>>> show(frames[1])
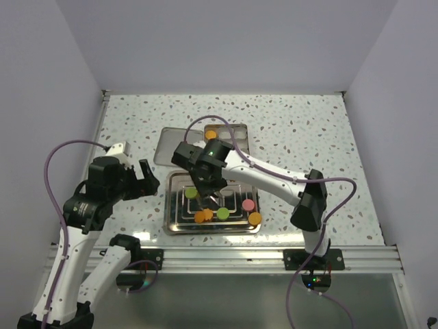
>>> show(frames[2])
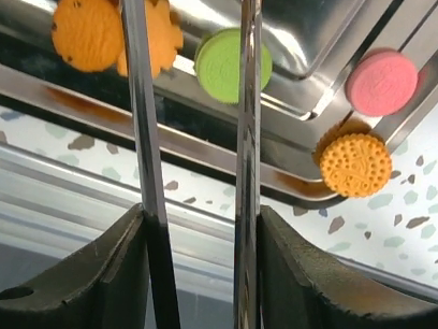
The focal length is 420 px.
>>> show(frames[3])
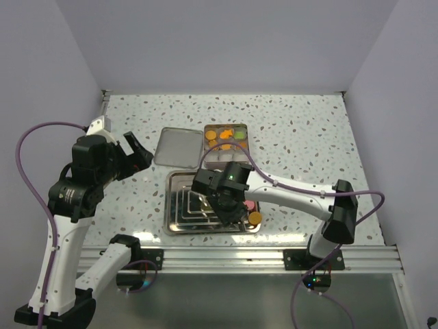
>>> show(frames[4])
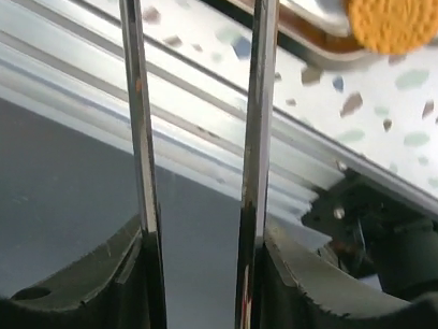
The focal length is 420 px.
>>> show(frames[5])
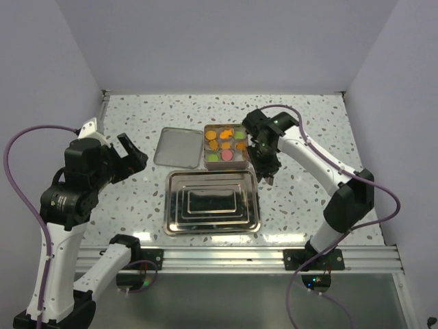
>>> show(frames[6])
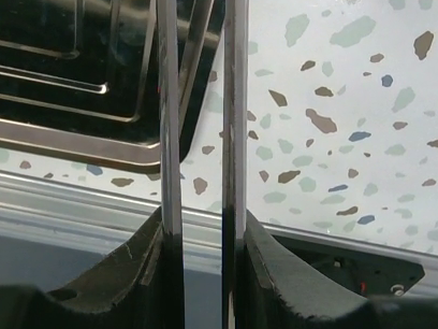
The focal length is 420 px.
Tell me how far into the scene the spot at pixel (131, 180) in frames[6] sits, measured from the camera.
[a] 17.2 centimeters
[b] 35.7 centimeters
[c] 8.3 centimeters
b
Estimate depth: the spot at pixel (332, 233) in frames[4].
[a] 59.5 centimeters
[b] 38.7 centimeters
b
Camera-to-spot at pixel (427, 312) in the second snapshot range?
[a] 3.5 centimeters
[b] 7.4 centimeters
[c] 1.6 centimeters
a
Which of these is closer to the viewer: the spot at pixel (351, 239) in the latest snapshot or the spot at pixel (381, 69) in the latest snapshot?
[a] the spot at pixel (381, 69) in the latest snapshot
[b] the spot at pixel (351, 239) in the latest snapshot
a
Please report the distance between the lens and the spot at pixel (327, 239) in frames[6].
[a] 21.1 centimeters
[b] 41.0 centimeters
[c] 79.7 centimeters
b
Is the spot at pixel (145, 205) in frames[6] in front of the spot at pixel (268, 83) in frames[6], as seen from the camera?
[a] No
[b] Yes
a
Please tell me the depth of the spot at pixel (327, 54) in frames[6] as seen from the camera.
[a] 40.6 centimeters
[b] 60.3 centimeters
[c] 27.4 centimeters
c
